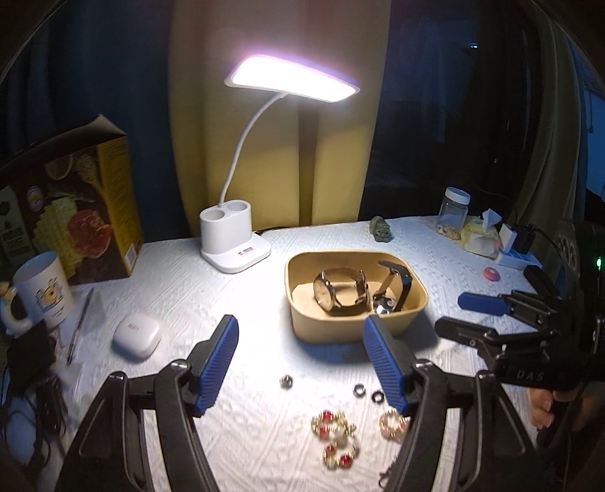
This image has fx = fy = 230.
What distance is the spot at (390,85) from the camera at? 0.401 meters.
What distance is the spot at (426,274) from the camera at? 0.366 meters.
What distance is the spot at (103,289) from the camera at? 0.269 meters.
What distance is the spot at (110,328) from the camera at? 0.219 meters.
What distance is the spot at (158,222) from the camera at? 0.400 meters.
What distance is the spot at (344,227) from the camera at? 0.486 meters.
